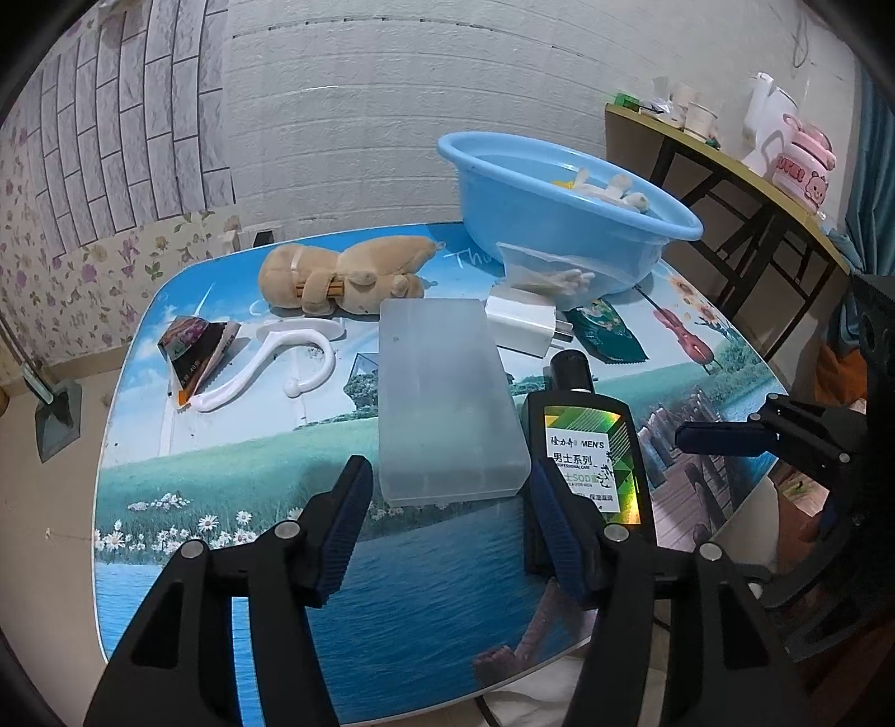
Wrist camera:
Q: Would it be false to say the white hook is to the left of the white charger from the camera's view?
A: no
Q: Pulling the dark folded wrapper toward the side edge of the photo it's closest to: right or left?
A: left
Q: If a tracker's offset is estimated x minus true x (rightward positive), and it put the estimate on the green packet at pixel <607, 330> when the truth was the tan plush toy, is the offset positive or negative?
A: positive
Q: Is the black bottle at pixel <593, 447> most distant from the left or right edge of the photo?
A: left
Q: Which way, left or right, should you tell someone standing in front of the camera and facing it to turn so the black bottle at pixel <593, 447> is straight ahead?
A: left
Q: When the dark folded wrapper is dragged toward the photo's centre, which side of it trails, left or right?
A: left
